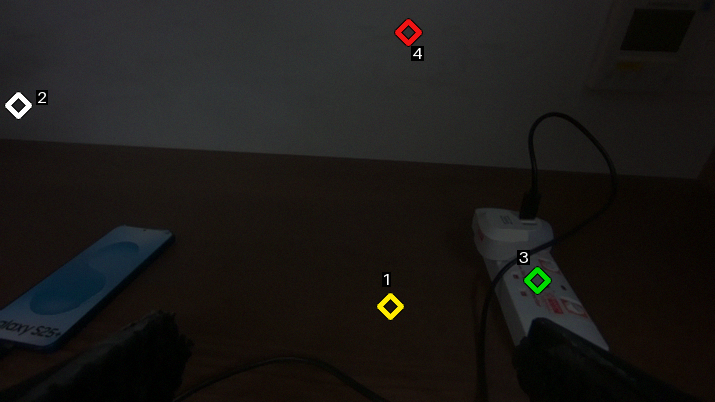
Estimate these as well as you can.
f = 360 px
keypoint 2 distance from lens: 0.614 m.
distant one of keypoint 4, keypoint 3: Keypoint 4.
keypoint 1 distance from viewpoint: 0.332 m.
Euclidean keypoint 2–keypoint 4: 0.664 m.
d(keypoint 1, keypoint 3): 0.137 m.
